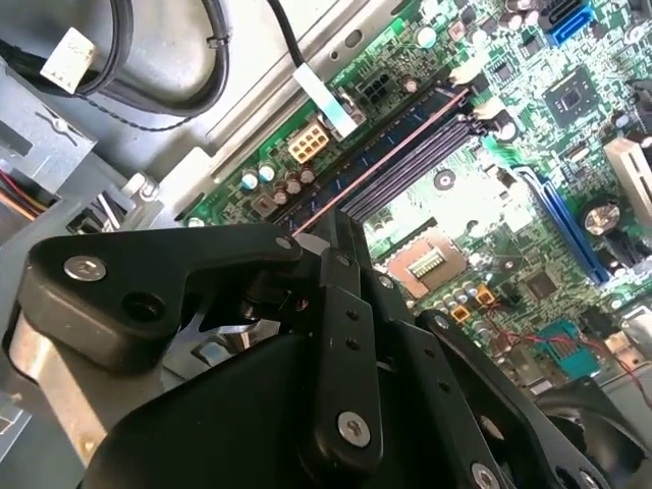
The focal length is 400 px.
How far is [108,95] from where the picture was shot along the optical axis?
187 millimetres

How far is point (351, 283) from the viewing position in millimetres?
109

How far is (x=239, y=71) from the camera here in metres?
0.198

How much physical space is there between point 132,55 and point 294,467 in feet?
0.665

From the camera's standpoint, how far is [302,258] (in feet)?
0.388

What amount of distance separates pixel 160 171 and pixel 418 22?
0.150m

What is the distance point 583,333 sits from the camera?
0.267 m

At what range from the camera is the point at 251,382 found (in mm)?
71

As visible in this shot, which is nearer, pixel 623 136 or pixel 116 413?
pixel 116 413

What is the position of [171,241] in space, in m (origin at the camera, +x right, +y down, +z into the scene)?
(-0.034, 0.000, 0.088)

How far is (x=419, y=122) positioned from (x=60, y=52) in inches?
6.06

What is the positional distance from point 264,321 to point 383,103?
13.1 cm

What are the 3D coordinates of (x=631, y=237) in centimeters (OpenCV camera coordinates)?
(18.4, -0.4, 24.0)

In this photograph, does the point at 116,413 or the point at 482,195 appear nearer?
the point at 116,413

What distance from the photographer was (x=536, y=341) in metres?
0.279

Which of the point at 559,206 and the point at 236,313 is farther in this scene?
the point at 559,206

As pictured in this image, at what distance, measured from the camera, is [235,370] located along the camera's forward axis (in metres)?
0.072

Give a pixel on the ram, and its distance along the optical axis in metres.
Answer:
(386, 154), 0.172 metres
